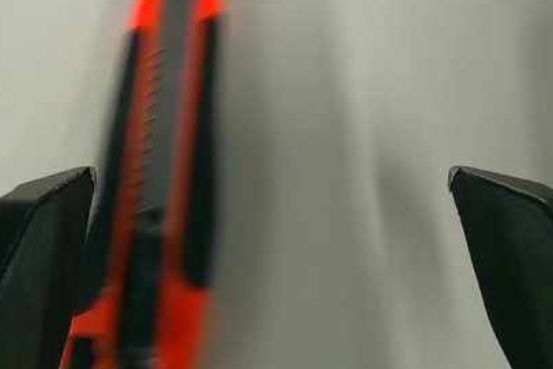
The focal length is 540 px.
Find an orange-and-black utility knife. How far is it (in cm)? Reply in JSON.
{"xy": [130, 354], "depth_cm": 13.0}
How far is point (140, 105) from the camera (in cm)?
15.5
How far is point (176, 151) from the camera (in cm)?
14.9
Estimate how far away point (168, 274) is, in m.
0.137
